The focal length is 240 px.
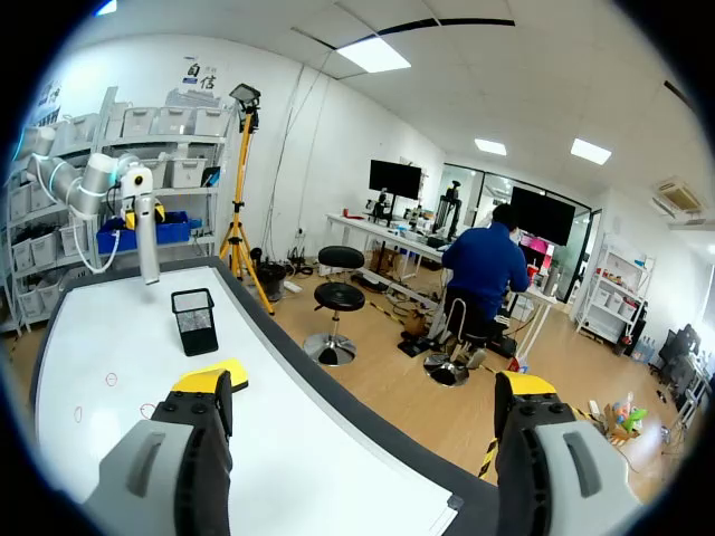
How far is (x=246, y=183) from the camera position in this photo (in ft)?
7.30

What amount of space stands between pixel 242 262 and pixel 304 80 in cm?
234.3

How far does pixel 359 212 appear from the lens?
12.248ft

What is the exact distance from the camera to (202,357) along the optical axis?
334 mm

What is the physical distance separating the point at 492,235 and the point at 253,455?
1.46 m

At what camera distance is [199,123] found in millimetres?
1228

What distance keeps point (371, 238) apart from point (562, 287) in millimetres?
4500

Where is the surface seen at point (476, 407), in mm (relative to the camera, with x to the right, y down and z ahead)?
(749, 884, 1247)

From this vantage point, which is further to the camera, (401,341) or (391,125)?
(391,125)

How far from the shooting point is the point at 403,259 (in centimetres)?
335.3

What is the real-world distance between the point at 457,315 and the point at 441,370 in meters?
0.53

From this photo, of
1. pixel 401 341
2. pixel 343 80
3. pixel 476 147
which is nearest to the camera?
pixel 401 341

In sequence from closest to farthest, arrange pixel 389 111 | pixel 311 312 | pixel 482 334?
pixel 482 334 < pixel 311 312 < pixel 389 111

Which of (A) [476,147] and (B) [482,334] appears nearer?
(B) [482,334]

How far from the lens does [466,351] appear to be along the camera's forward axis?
1.60 m

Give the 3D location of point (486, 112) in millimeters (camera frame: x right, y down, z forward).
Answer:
(1721, -2252, 2383)

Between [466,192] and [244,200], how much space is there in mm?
5021

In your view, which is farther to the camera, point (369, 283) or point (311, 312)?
point (369, 283)

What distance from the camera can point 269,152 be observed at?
228.4 cm

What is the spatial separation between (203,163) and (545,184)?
613.2 cm

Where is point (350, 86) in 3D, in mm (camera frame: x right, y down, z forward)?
(-189, -2721, 2635)

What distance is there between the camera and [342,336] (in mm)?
1683

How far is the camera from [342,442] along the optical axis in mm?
262
